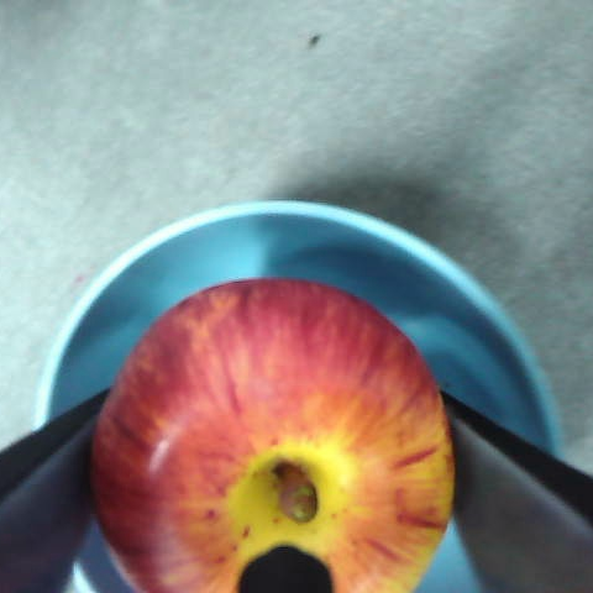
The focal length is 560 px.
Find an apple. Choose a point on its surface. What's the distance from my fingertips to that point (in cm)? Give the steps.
Where the fingertips would meet: at (277, 402), depth ≈ 13.4 cm
Apple: at (272, 419), depth ≈ 8.9 cm
Ahead = object depth - fingertip depth = 8.9 - 13.4 = -4.5 cm
Right of the fingertips ≈ -0.1 cm
Down from the fingertips ≈ -0.6 cm
Total distance = √(ahead² + right² + down²) = √((-4.5)² + (-0.1)² + (-0.6)²) = 4.5 cm
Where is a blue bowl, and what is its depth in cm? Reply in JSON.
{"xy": [475, 351], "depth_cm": 14.9}
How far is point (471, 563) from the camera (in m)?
0.111
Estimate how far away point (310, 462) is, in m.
0.090
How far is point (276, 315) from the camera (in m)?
0.094
